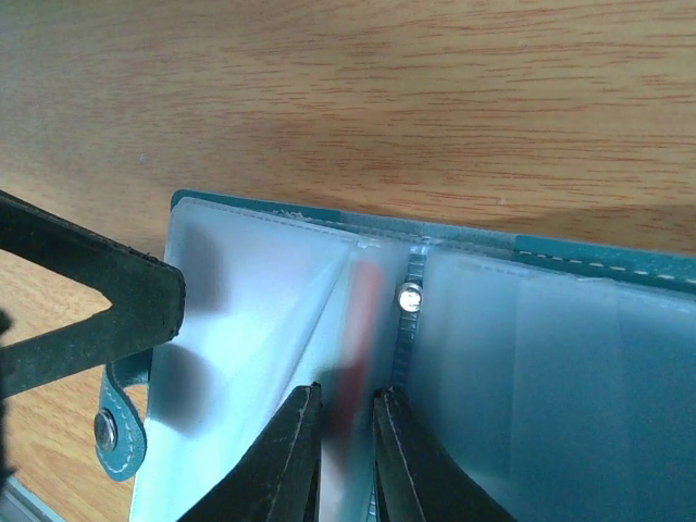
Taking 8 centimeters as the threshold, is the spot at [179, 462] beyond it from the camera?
Yes.
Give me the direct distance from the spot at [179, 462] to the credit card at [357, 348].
Around 6.7 centimeters, point to point.
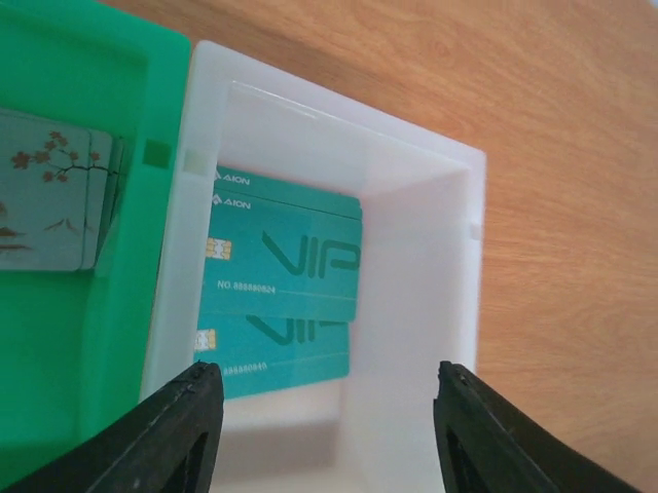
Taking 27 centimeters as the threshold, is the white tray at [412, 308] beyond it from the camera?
No.
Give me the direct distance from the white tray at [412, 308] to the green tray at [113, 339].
Around 12.4 centimeters, point to point.
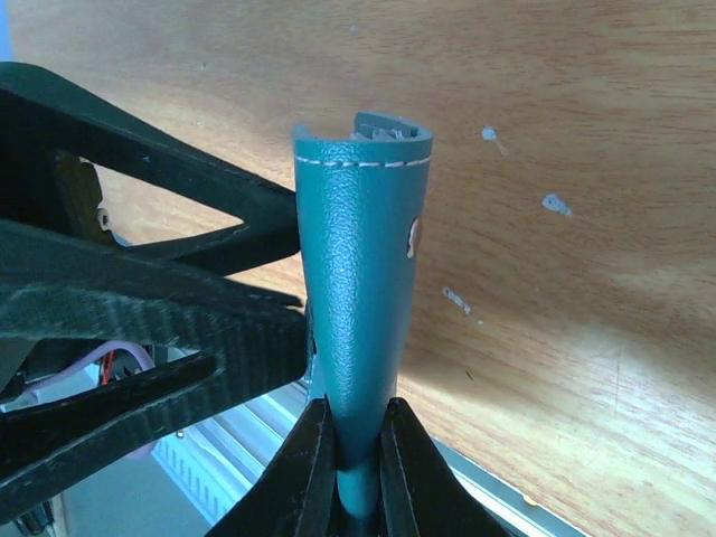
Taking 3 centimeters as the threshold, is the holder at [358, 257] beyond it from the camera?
Yes.
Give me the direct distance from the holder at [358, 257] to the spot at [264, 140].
Around 15.7 centimeters, point to point.
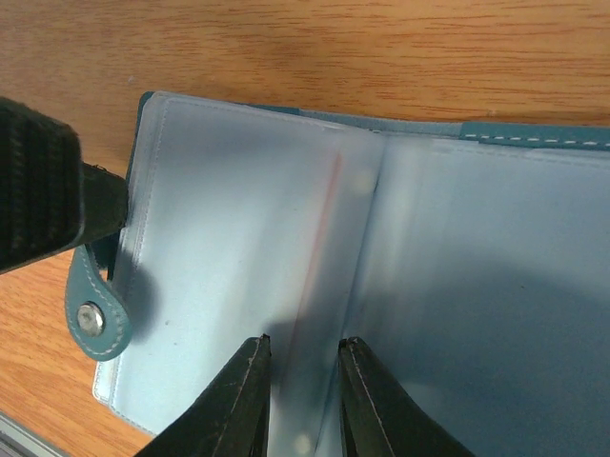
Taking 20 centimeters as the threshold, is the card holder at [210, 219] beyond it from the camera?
No.
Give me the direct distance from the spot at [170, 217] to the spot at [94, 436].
Around 9.5 centimeters, point to point.
